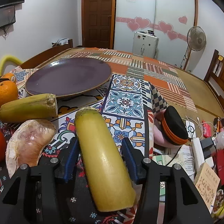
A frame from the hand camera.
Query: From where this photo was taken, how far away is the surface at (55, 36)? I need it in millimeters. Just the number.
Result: 1437
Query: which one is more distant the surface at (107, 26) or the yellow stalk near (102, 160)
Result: surface at (107, 26)
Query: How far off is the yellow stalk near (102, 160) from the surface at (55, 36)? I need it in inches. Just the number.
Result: 88
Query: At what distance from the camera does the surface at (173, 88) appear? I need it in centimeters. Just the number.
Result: 64
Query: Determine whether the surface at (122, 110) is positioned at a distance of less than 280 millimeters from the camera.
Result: yep
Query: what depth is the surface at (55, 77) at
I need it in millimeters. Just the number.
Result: 214
